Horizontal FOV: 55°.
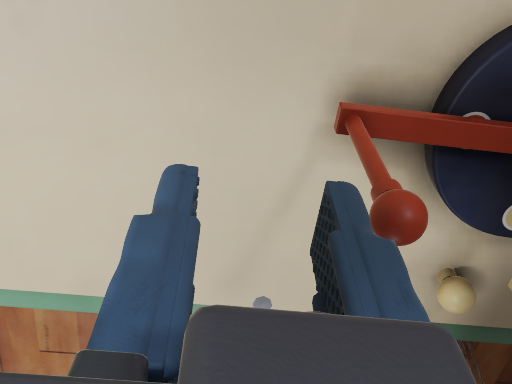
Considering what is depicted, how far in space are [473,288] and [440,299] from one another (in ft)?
0.076

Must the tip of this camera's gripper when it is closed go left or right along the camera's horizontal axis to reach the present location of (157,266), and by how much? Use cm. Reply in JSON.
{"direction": "left", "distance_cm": 2.2}

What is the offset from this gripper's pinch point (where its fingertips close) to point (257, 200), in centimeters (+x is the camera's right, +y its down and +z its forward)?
(0.1, 0.0, 16.6)

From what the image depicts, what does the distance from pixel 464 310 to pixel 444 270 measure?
33 mm

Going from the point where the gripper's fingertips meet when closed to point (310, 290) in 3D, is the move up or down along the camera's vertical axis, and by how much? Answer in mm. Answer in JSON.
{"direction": "down", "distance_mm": 68}

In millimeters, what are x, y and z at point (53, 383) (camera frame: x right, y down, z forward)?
(-28, 27, 68)

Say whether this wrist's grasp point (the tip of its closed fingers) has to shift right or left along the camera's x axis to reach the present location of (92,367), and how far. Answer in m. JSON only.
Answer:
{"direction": "left", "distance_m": 0.027}

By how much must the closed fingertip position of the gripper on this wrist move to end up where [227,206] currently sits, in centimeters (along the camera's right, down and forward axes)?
(-1.9, 0.4, 16.8)

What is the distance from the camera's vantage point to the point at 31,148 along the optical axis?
11.87 inches

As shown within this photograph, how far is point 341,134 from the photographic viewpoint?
301 millimetres

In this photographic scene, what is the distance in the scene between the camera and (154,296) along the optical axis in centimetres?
9.8

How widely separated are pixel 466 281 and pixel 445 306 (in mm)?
22

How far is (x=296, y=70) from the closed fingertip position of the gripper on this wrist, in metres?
0.145

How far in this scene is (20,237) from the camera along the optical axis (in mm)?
336

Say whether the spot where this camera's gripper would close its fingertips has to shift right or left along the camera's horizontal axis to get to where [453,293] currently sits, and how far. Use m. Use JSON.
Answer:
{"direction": "right", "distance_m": 0.134}

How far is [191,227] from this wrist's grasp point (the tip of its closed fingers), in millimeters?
40

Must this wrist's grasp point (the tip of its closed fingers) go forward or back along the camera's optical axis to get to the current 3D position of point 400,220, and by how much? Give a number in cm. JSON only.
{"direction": "forward", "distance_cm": 2.0}

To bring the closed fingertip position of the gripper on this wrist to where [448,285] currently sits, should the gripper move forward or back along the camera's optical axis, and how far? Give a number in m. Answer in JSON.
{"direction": "forward", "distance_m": 0.179}

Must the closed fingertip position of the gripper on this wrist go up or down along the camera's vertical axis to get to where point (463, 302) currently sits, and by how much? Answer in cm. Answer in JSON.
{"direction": "down", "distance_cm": 6.9}

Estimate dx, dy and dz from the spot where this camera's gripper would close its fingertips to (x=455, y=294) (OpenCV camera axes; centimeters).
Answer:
(13.5, 6.4, 17.4)
